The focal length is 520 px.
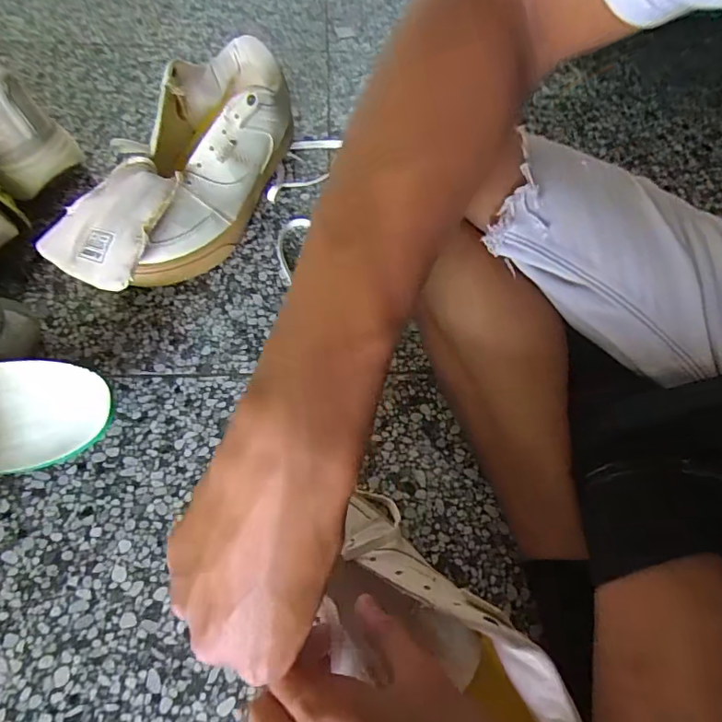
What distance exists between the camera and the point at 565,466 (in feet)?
1.118

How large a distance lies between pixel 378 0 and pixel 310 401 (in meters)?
0.808

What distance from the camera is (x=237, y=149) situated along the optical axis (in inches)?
19.57

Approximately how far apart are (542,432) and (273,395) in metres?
0.218

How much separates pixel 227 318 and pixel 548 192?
11.77 inches

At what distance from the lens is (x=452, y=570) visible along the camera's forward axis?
393 millimetres

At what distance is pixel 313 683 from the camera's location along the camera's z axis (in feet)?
0.745

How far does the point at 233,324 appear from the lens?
48.8cm

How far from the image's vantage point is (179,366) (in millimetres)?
463

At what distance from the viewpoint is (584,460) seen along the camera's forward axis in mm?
337

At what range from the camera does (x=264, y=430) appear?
0.647 feet

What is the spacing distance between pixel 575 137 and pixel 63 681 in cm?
74.6

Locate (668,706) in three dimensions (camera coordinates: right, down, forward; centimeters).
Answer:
(15.4, 17.3, 25.8)

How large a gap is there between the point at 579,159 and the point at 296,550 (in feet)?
1.187

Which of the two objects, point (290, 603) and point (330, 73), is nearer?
point (290, 603)

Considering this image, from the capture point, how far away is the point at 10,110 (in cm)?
52.6

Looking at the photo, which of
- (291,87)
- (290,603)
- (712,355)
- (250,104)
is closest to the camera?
(290,603)

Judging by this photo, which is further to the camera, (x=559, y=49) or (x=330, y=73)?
(x=330, y=73)

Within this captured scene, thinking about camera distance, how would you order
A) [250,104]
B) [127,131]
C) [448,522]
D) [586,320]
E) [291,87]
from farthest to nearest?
[291,87]
[127,131]
[250,104]
[448,522]
[586,320]

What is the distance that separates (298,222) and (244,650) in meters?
0.429

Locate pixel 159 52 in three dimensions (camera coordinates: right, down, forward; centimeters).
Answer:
(-26.7, -41.0, 68.6)

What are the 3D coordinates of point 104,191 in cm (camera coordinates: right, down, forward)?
(-22.2, -14.7, 44.8)
